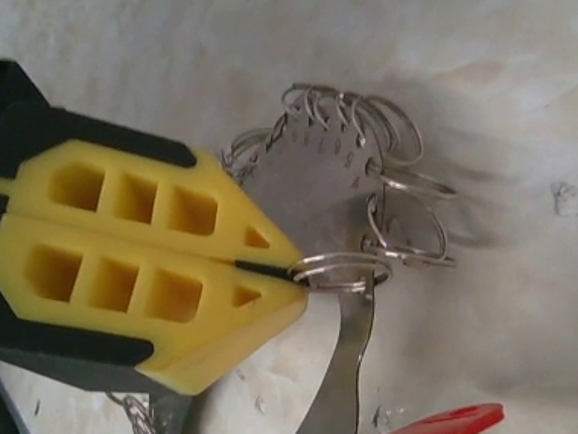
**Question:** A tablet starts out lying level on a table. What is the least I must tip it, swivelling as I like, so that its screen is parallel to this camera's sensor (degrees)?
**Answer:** 51

